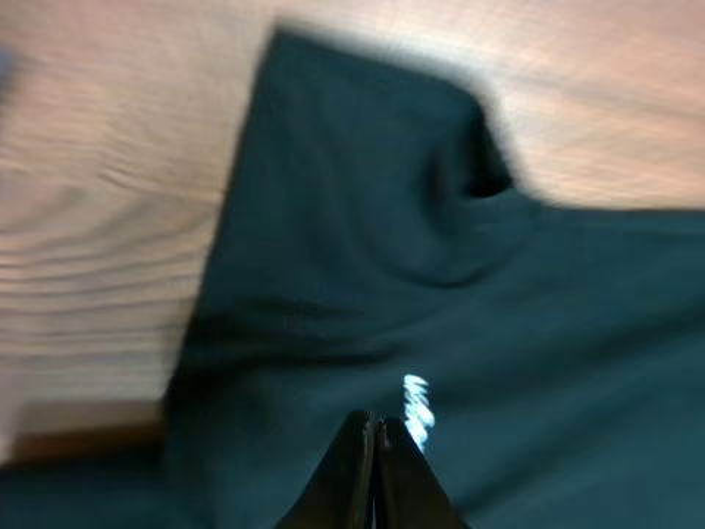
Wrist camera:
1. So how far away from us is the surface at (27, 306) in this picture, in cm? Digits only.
22.2
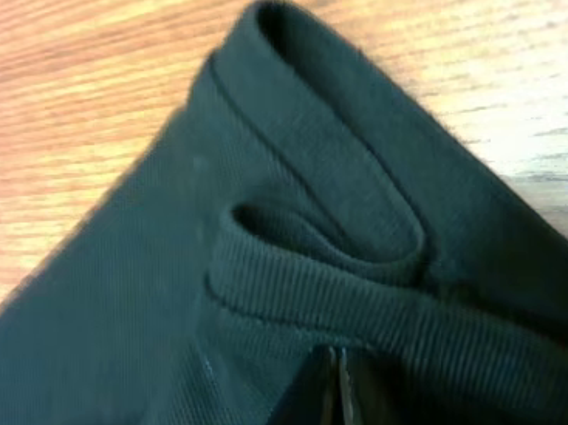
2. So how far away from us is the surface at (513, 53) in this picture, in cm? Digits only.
9.6
